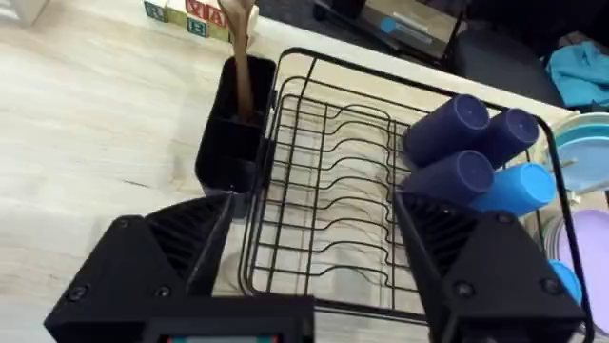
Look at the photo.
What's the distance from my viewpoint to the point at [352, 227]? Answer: Approximately 18.2 inches.
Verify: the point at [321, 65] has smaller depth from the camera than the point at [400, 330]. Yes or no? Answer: no
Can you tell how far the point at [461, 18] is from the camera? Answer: About 52.3 inches.
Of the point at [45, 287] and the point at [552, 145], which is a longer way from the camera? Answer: Probably the point at [552, 145].
